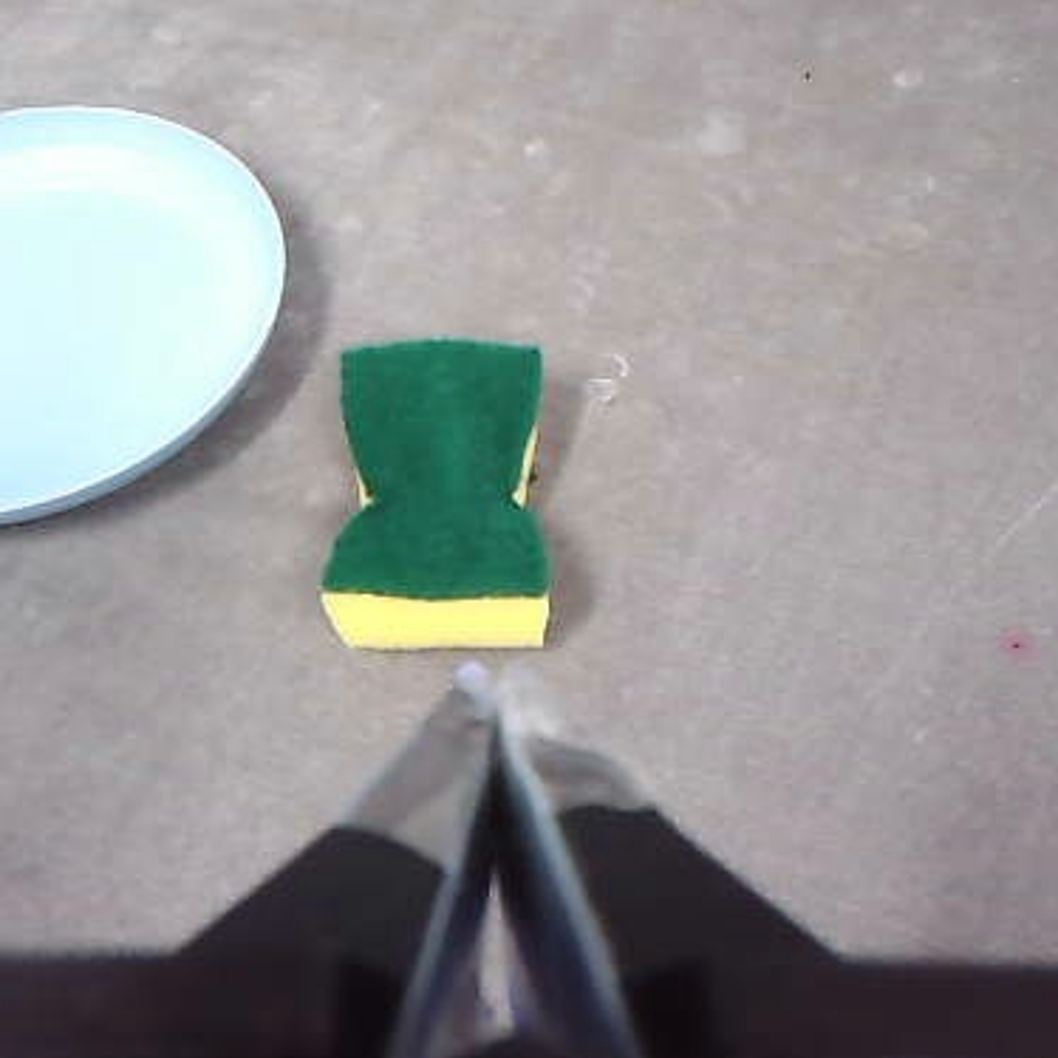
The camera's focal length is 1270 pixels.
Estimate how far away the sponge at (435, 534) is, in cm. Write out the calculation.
True size: about 10.0 cm
Edges: (435, 340), (435, 646)
Apparent size = 646 - 340 = 306 px
Depth = focal length * true size / apparent size = 1270 * 10.0 / 306 = 41.5 cm
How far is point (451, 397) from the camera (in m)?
0.407
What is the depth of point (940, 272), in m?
0.478
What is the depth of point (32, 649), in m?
0.401
